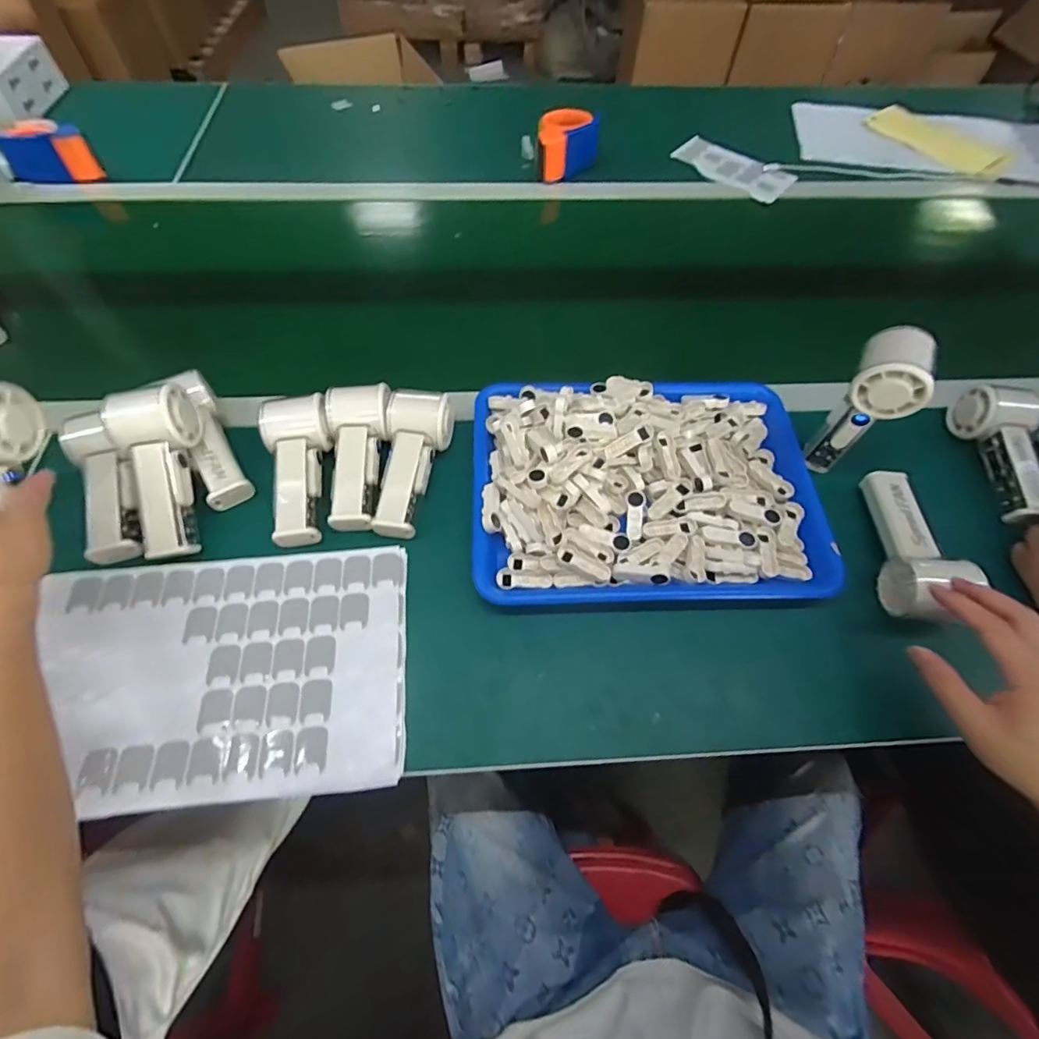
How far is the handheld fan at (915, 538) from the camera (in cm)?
46.6
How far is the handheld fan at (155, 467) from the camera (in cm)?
46.2
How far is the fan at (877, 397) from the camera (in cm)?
47.8
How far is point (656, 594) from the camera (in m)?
0.477
